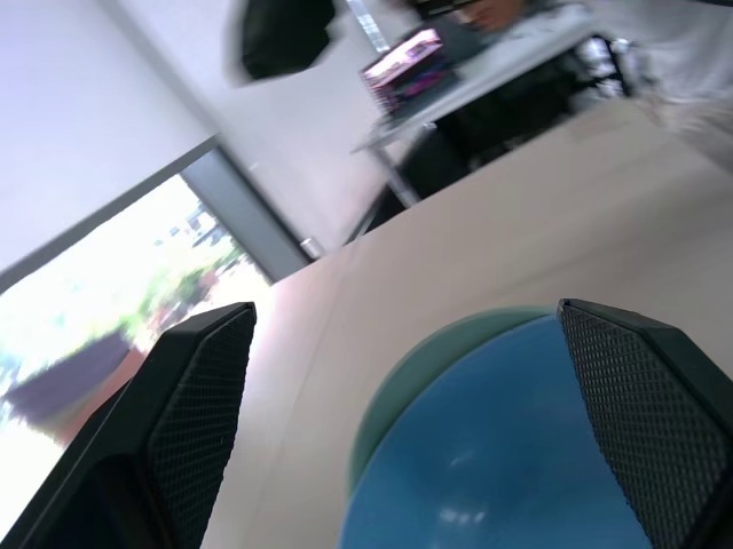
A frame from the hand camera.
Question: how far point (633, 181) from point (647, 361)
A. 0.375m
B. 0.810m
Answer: A

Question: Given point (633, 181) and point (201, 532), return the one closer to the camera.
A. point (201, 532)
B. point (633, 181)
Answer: A

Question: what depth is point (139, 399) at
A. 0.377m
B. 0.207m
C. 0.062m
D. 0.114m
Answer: C

